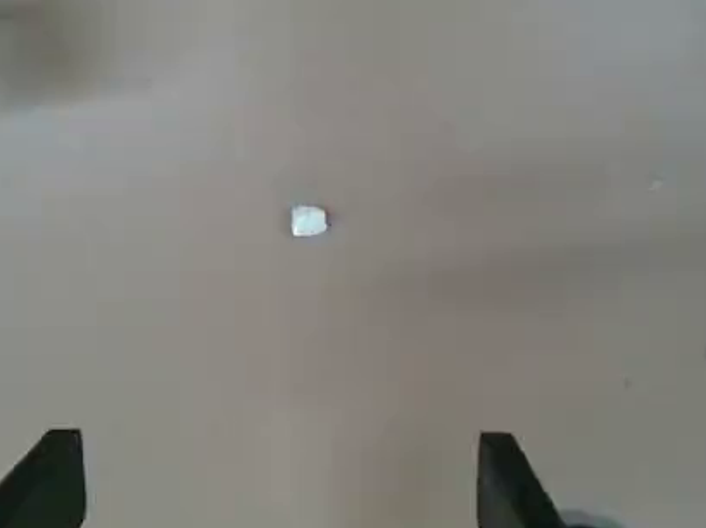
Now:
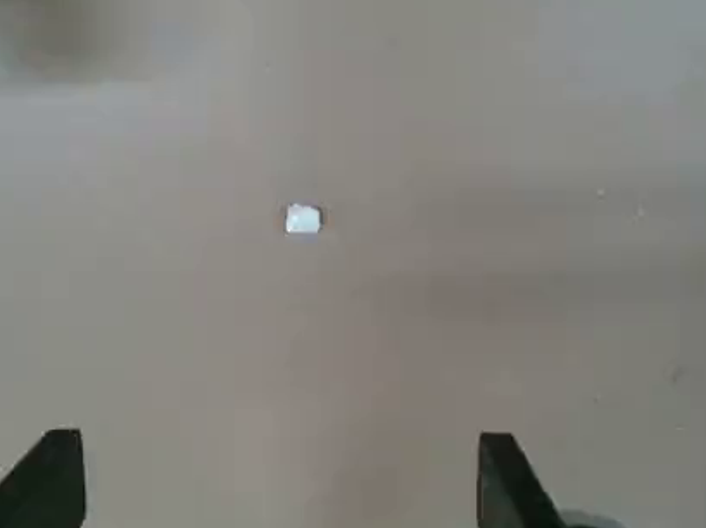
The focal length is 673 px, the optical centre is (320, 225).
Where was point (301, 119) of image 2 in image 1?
[298, 119]
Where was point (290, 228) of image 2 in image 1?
[296, 231]
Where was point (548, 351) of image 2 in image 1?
[573, 336]
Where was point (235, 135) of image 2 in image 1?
[232, 141]
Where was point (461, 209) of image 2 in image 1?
[471, 197]
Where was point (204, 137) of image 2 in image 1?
[200, 145]
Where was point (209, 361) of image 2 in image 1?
[225, 374]
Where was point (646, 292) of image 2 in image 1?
[670, 267]
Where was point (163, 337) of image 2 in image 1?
[176, 354]
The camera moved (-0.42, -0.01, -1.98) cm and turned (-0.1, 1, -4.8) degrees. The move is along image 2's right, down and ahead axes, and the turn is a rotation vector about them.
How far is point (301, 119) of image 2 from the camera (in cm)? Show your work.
Same point in image 1: (298, 119)
Lens distortion: small
Corrected for the turn = (298, 119) rotated by (0.1, -1, 4.8) degrees = (295, 116)
Shift in x = 295 - 301 = -6 px, too small to triangulate
Depth ≈ 63.5 cm
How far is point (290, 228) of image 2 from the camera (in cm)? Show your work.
Same point in image 1: (296, 231)
Lens distortion: small
Corrected for the turn = (296, 231) rotated by (0.1, -1, 4.8) degrees = (284, 227)
Shift in x = 284 - 290 = -6 px, too small to triangulate
Depth ≈ 64.1 cm
